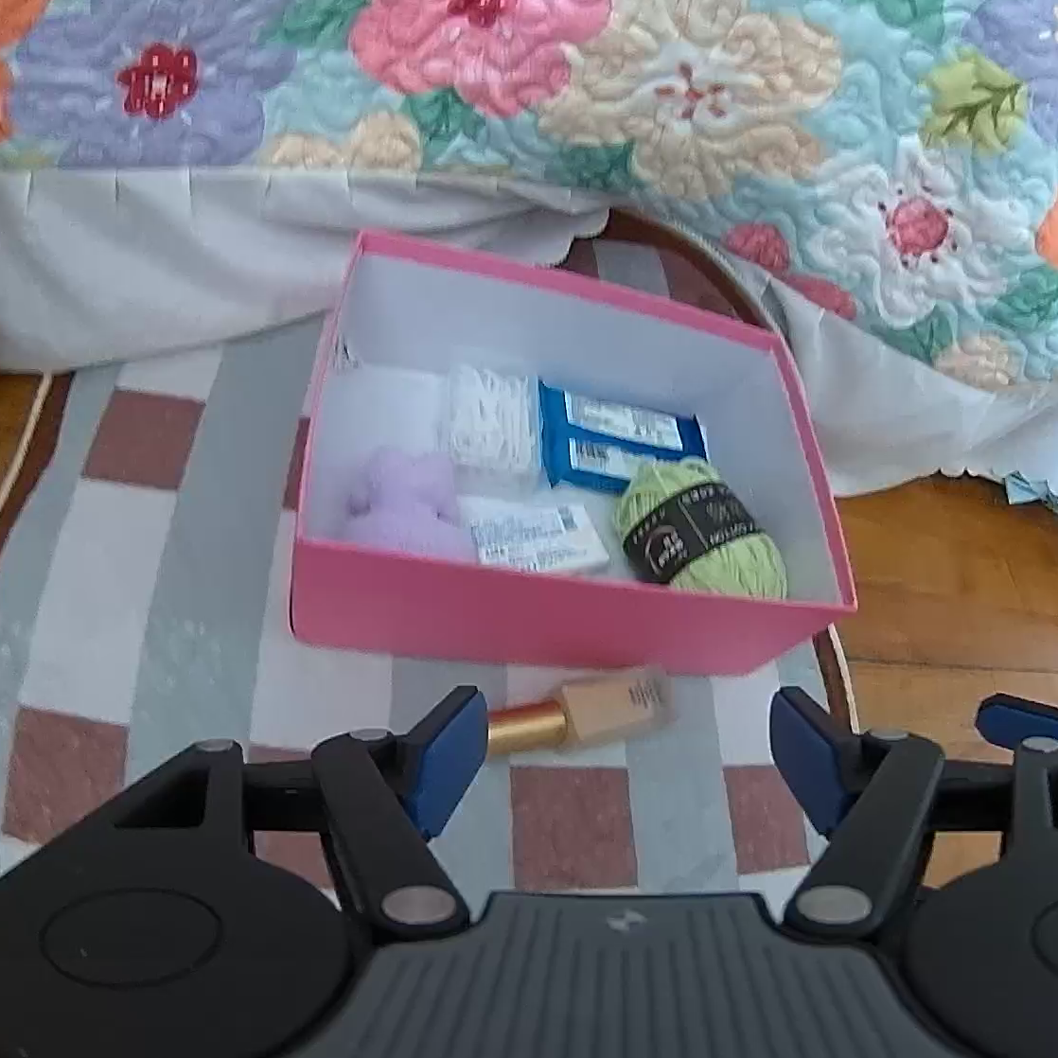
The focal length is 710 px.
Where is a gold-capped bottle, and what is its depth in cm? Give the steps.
Location: (587, 715)
Edges: (571, 678), (583, 747)
Span in pixels = √((583 − 571)² + (747 − 678)²) = 70 px
True span ≈ 3.7 cm
Depth = focal length × true span / span in pixels = 710 × 3.7 / 70 = 37.5 cm
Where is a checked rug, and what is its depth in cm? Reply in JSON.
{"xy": [142, 632], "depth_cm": 30.3}
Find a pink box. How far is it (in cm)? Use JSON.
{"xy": [557, 629], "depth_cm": 35.0}
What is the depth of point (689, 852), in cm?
37.7
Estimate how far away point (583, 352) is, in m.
0.464
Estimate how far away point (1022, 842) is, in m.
0.065
